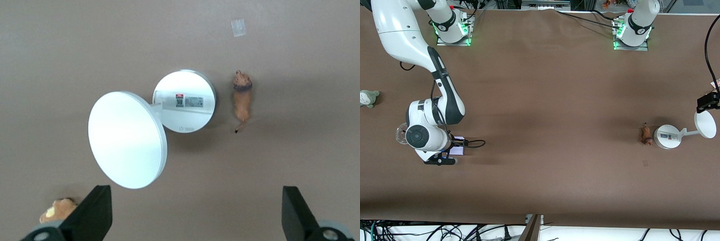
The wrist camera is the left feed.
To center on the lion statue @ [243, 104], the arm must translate right.
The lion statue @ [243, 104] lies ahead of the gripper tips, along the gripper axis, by 35 centimeters.
